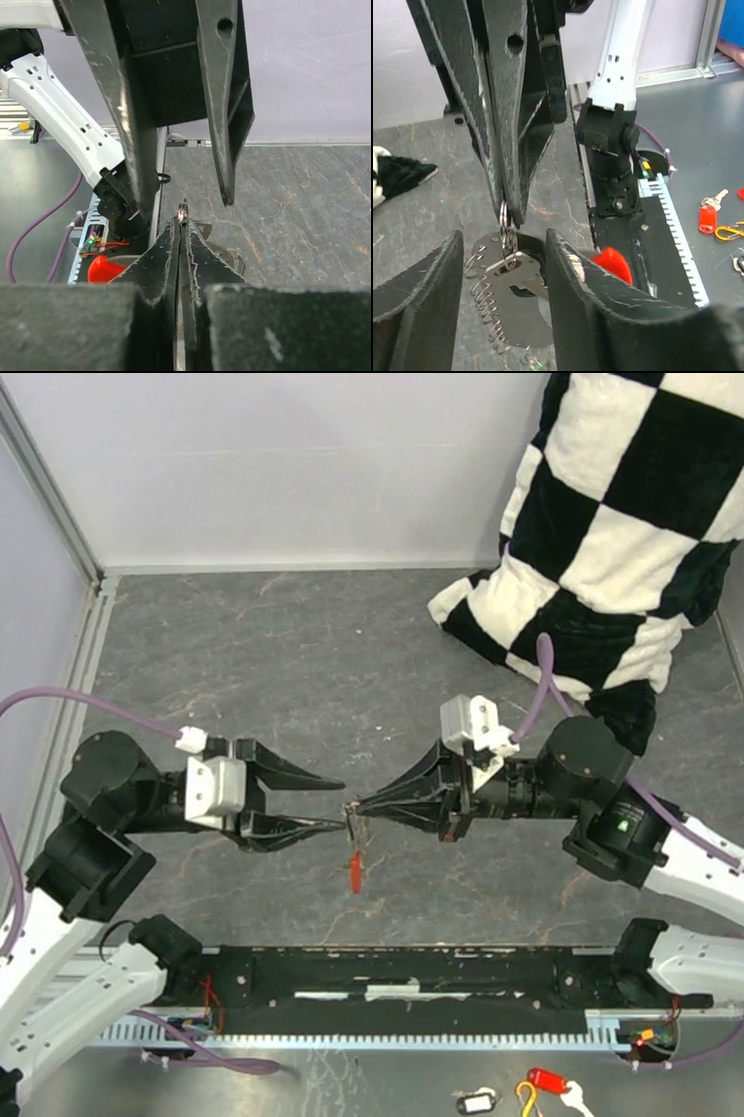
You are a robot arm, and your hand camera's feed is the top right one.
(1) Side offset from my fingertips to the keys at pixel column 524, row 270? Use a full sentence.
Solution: The off-center distance of the keys at pixel column 524, row 270 from the gripper centerline is 0.9cm right.
